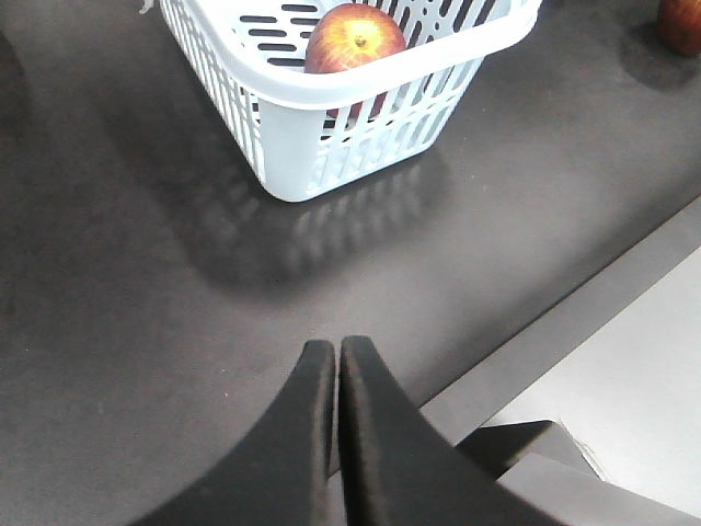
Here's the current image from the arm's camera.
**Question:** Could you estimate how far the point at (351,491) is from the camera?
**Answer:** Roughly 3.5 in.

**Question:** Give me the range from the camera to the basket at (329,144).
**Answer:** Roughly 13.0 in.

**Question:** Which sits further from the lens, the point at (604,92) or the point at (552,266)?
**Answer:** The point at (604,92).

**Question:** Who is nearer to the camera, the point at (264,438) or the point at (364,110)?
**Answer:** The point at (264,438).

**Question:** Give me the direct distance from the basket at (329,144) to the point at (552,294).
**Answer:** Roughly 7.5 in.

**Question:** which is nearer, the point at (552,294) or the point at (435,443)
**Answer:** The point at (435,443).

**Question:** Quick check: how far is the point at (435,443) from the point at (264,438)?
**Answer:** Roughly 1.0 in.

